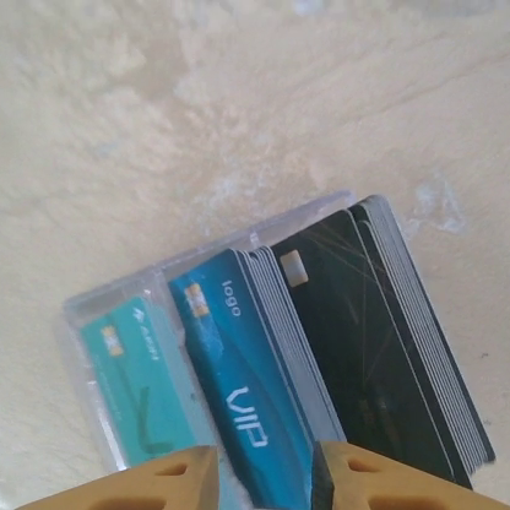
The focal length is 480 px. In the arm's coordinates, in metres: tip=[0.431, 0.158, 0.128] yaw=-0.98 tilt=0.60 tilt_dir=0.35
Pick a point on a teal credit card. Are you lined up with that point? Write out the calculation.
Teal credit card: pixel (147, 389)
Spot straight below the gripper: (238, 416)
Gap right in the image ≈ -0.030 m
Gap up in the image ≈ 0.009 m
Image right, in the arm's axes = (cos(yaw), sin(yaw)) = (cos(-0.98), sin(-0.98)) = (0.557, -0.830)
Image up, in the arm's axes = (-sin(yaw), cos(yaw)) = (0.830, 0.557)
Move = gap right × image right + gap up × image up = -0.030 × (0.557, -0.830) + 0.009 × (0.830, 0.557) = (-0.009, 0.030) m
Goal = tip + move = (0.431, 0.158) + (-0.009, 0.030) = (0.422, 0.188) m
Distance to move = √((-0.009)² + 0.030²) = 0.031 m
Lined up (within 0.02 m)? 0.031 ≥ 0.02, so no
